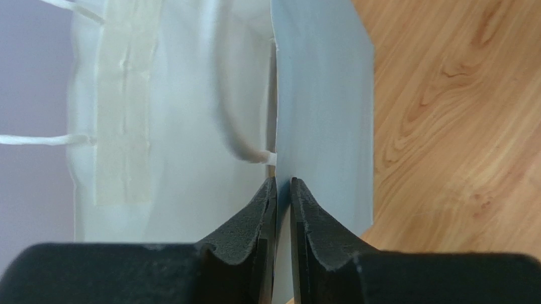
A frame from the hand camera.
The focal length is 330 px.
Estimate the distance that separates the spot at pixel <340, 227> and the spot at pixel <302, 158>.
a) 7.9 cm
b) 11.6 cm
a

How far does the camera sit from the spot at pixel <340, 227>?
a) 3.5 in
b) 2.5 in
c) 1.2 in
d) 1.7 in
a

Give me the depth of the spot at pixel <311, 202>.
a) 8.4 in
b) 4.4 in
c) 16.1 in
b

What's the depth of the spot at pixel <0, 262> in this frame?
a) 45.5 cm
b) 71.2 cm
a

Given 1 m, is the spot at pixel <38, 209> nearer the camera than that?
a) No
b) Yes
b

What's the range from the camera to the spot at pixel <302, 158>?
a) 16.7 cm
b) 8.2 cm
a

